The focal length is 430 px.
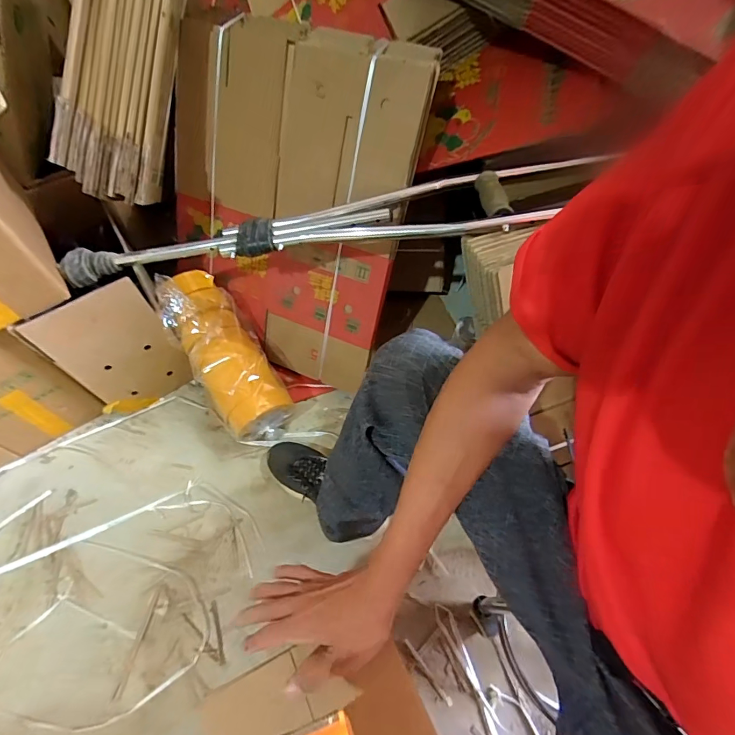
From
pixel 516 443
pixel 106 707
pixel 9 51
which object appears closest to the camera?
pixel 516 443

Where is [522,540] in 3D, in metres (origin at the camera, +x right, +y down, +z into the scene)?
(0.161, 0.179, 0.443)

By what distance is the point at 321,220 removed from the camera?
2.345 feet

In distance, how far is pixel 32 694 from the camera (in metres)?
0.722

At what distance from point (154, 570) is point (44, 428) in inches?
15.78

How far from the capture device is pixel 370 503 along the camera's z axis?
666 mm

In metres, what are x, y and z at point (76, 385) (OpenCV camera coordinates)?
(-0.600, 0.037, 0.885)

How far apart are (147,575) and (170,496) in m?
0.147

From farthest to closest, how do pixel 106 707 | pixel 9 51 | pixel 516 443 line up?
1. pixel 9 51
2. pixel 106 707
3. pixel 516 443

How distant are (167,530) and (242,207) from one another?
675mm

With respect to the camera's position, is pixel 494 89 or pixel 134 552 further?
pixel 134 552

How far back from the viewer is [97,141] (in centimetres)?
74.0

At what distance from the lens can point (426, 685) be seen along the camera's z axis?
70.6 cm

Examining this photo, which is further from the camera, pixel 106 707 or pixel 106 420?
pixel 106 420

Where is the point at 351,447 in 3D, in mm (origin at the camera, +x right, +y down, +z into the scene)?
(-24, 116, 616)

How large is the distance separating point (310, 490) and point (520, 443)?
435 mm

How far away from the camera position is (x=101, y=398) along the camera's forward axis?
0.918 meters

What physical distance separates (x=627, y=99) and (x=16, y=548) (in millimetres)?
1311

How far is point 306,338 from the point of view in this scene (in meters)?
0.940

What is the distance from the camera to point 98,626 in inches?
30.49

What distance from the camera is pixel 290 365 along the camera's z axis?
100.4cm

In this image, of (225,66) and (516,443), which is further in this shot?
(225,66)

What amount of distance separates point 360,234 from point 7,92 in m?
0.763
